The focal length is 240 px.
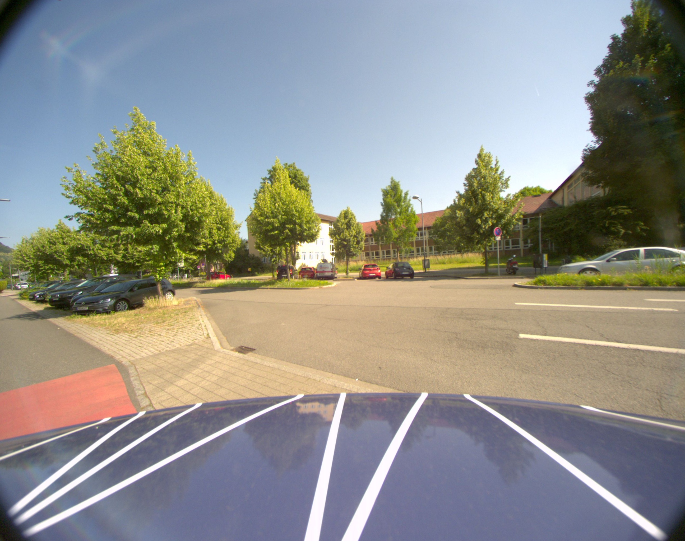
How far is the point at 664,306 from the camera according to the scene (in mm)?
6073

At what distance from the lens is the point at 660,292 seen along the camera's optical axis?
742 cm

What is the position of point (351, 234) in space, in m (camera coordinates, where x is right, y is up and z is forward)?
(0.70, 3.55, 22.40)

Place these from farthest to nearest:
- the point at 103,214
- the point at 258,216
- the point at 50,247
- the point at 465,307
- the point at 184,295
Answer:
the point at 50,247, the point at 184,295, the point at 258,216, the point at 103,214, the point at 465,307

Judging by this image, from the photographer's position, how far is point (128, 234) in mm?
9337

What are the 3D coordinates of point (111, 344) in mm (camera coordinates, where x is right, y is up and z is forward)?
(-5937, -1815, 6154)

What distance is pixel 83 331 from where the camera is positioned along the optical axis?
7.69 metres

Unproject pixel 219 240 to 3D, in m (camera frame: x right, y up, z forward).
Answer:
(-11.17, 2.95, 21.67)

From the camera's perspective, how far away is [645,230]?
74.0 feet

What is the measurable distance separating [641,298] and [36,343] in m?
17.0

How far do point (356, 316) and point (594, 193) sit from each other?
38183 millimetres

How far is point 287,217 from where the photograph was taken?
16.5 meters

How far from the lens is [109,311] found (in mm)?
10356

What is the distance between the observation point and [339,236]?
23482mm

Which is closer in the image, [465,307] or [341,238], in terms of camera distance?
[465,307]

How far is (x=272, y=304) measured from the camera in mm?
10922

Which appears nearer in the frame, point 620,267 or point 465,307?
point 465,307

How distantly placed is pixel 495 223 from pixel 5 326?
24.6m

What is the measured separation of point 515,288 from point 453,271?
14.1m

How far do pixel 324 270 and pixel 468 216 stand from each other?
13.4m

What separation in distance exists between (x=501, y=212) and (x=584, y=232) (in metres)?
14.2

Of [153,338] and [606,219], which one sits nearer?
[153,338]

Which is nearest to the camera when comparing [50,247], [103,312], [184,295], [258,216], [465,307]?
[465,307]
